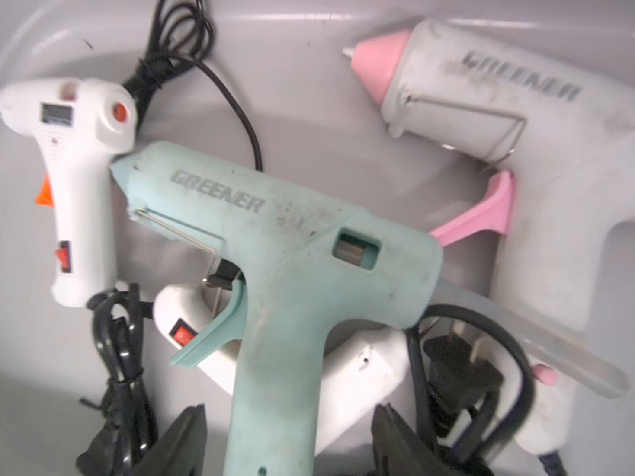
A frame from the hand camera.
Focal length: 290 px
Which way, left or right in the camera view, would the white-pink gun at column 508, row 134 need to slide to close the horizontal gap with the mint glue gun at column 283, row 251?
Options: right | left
left
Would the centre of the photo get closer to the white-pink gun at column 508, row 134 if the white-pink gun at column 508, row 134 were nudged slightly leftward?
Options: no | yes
yes
